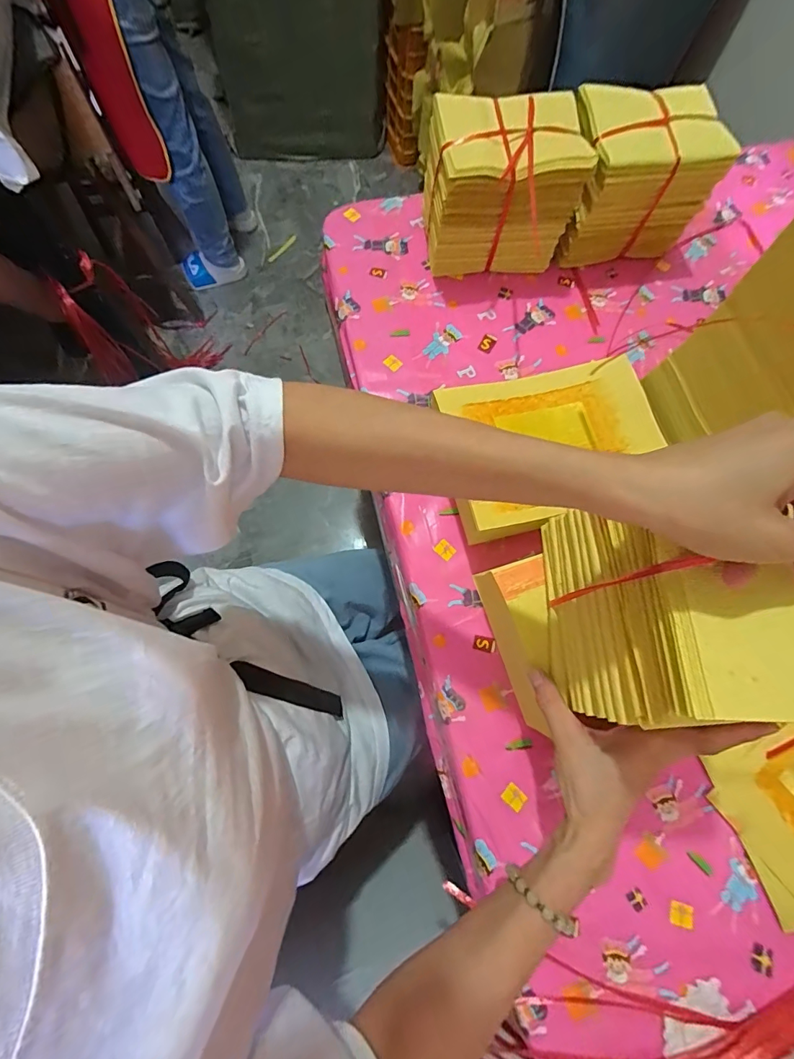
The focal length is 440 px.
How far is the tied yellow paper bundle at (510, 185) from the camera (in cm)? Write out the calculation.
Edge pixels: (510, 96), (510, 273)
Actual span ≈ 22.1 cm
Apparent span = 273 - 96 = 177 px
Distance from the camera = focal length * actual span / apparent span = 440 * 22.1 / 177 = 54.9 cm
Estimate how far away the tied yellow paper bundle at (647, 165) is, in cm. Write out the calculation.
Edge pixels: (705, 86), (557, 265)
Actual span ≈ 30.1 cm
Apparent span = sqrt((705 - 557)^2 + (265 - 86)^2) = 232 px
Distance from the camera = focal length * actual span / apparent span = 440 * 30.1 / 232 = 57.1 cm
